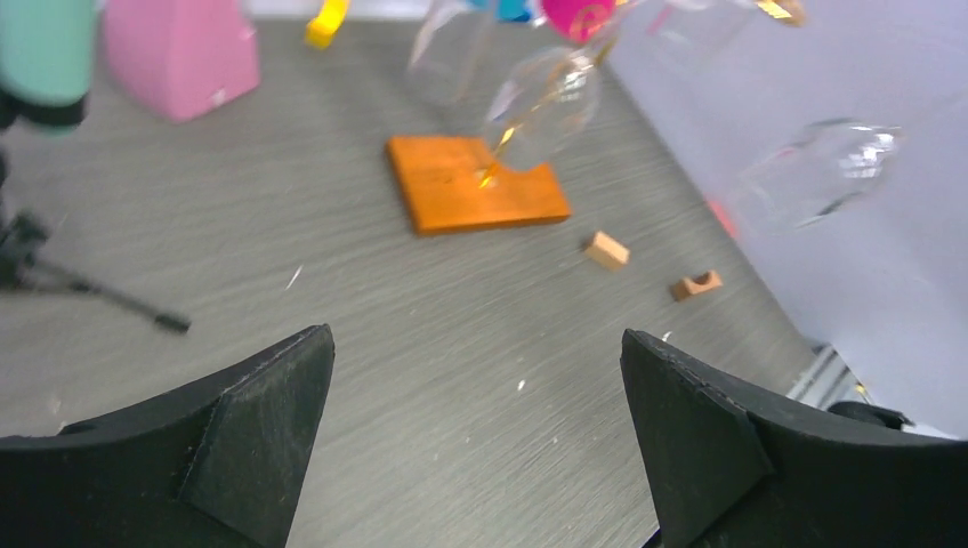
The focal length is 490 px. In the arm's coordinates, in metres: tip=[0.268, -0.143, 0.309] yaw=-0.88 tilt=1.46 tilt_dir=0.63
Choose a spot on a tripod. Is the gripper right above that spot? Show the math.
Tripod: pixel (25, 234)
Spot straight below the gripper: (316, 490)
Offset right in the picture ≈ -0.212 m
Offset up in the picture ≈ 0.125 m
Picture right, in the arm's axes = (cos(yaw), sin(yaw)) = (cos(-0.88), sin(-0.88)) = (0.637, -0.771)
Picture up, in the arm's axes = (-sin(yaw), cos(yaw)) = (0.771, 0.637)
Move = offset right × picture right + offset up × picture up = -0.212 × (0.637, -0.771) + 0.125 × (0.771, 0.637) = (-0.039, 0.243) m
Goal = tip + move = (0.268, -0.143) + (-0.039, 0.243) = (0.229, 0.100) m
Distance to move = √((-0.039)² + 0.243²) = 0.246 m
Lined up (within 0.02 m)? 0.246 ≥ 0.02, so no
